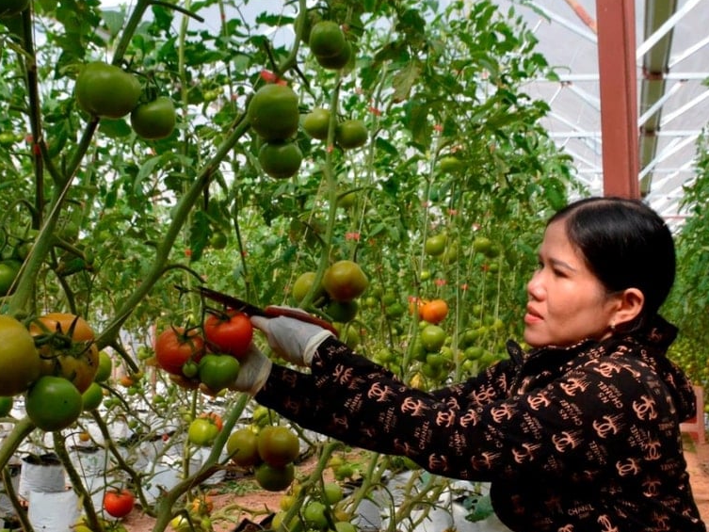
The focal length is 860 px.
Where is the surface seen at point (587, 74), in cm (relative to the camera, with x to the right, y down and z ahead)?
(234, -192, 875)

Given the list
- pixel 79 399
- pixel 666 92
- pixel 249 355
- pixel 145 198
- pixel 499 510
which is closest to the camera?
pixel 79 399

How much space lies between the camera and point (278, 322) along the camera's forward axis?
1.19 metres

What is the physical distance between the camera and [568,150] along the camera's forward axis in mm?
12060

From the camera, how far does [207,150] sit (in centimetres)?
215

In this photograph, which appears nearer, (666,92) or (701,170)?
(701,170)

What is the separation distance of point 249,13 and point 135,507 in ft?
11.0

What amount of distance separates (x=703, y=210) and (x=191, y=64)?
4178 millimetres

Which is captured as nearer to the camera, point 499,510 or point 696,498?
point 499,510

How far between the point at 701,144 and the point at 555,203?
5.50 meters

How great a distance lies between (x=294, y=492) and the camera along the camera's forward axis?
7.22ft

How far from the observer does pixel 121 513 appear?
243 cm

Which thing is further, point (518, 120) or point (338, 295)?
point (518, 120)

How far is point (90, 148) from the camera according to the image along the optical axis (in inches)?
99.4

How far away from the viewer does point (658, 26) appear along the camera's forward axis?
6.91 m

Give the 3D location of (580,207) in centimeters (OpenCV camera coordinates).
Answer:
(36, -9, 141)

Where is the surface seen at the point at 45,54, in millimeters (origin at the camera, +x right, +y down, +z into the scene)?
(-1111, -762, 3068)

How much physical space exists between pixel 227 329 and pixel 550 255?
570 mm

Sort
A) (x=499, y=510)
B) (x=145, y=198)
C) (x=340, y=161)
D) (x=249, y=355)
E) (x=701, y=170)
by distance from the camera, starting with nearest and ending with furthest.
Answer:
(x=249, y=355), (x=499, y=510), (x=145, y=198), (x=340, y=161), (x=701, y=170)

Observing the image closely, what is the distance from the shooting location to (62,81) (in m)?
3.89

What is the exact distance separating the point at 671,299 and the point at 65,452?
21.8 ft

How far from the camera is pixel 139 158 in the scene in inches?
108

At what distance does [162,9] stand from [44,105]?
41.3 inches
